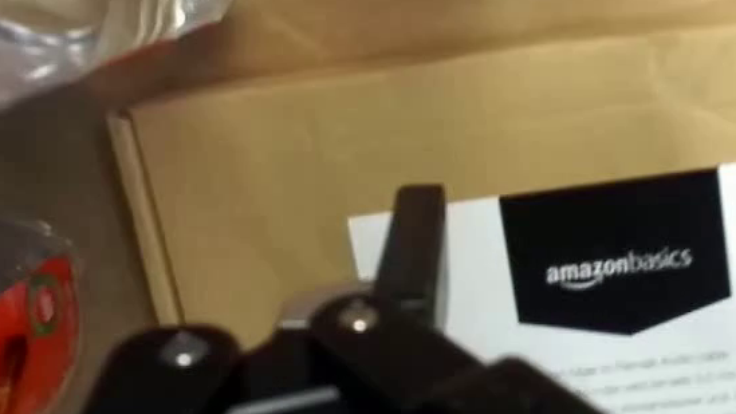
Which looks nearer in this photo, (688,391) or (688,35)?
(688,35)

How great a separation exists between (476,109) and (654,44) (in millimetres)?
46

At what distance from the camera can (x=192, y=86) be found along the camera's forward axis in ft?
0.909

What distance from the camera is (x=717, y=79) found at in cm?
22.3

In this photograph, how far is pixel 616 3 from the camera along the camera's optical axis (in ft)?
0.812

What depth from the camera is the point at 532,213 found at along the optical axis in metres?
0.244

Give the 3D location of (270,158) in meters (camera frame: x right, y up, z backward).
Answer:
(-0.024, 0.012, -0.252)

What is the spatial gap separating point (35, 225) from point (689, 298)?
18.0cm

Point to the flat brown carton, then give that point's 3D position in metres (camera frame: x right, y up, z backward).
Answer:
(597, 77), at (0.055, 0.031, -0.230)

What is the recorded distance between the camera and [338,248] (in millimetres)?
258

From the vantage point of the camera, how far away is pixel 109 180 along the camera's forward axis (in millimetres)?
291

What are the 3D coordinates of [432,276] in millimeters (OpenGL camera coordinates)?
(9, -9, -131)

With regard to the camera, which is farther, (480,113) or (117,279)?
(117,279)

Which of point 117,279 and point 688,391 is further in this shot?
point 117,279

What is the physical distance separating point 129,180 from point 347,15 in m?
0.069

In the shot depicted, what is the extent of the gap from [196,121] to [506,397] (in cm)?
17.2

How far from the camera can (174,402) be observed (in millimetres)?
105

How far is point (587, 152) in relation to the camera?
23.6 cm
